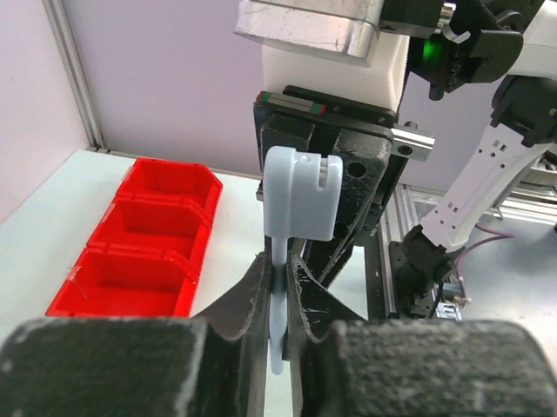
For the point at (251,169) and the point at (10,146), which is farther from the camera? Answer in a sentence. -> My answer is the point at (251,169).
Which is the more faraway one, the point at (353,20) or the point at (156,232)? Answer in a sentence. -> That would be the point at (156,232).
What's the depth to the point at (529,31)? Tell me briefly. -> Somewhere near 25.0 cm.
